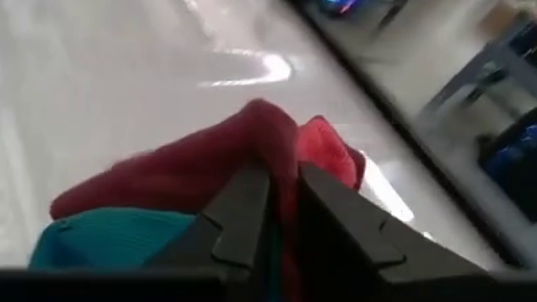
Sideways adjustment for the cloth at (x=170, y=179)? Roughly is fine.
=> Left by 3 centimetres.
